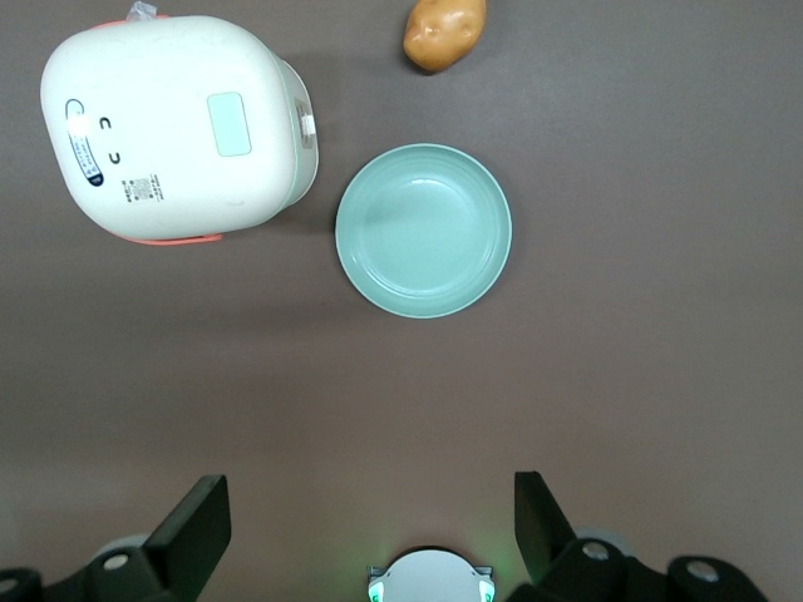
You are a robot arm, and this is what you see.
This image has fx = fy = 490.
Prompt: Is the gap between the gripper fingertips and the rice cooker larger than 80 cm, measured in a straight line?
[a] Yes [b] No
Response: b

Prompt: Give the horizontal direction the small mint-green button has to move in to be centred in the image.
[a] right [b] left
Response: a

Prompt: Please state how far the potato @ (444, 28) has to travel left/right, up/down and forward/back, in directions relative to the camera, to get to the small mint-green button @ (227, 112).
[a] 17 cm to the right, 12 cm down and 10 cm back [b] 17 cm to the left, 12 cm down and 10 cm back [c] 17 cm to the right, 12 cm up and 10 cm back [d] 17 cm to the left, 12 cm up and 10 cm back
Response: b

